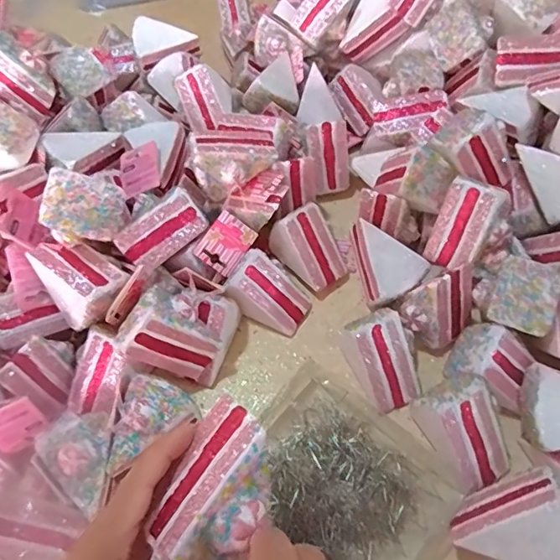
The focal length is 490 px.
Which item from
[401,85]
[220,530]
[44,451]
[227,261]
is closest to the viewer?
[220,530]

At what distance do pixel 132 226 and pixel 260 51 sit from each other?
1.248ft

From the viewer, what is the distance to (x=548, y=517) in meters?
0.362

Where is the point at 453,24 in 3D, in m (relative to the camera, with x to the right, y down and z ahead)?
(0.207, -0.305, 0.584)

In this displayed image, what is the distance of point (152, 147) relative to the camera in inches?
21.22

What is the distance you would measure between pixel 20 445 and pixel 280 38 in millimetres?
606

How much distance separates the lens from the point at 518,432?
0.462 metres

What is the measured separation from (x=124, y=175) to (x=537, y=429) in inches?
18.64

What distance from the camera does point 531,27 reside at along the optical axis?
58.4cm

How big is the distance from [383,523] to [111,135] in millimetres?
495

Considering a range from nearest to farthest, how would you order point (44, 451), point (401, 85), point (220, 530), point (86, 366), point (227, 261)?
1. point (220, 530)
2. point (44, 451)
3. point (86, 366)
4. point (227, 261)
5. point (401, 85)

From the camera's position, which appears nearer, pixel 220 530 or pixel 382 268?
pixel 220 530

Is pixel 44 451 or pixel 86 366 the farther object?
pixel 86 366

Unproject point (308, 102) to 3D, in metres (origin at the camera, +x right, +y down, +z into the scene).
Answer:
(0.040, -0.245, 0.675)

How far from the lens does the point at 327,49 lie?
29.14 inches

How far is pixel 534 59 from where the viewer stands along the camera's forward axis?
21.66 inches

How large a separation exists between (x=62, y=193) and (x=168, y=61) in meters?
0.329

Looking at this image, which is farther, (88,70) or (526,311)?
(88,70)

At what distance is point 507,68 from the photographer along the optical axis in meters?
0.551

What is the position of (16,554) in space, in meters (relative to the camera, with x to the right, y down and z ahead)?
(-0.216, 0.225, 0.400)

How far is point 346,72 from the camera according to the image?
0.687 metres

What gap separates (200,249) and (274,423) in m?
0.196

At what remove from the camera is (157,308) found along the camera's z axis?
44.3cm
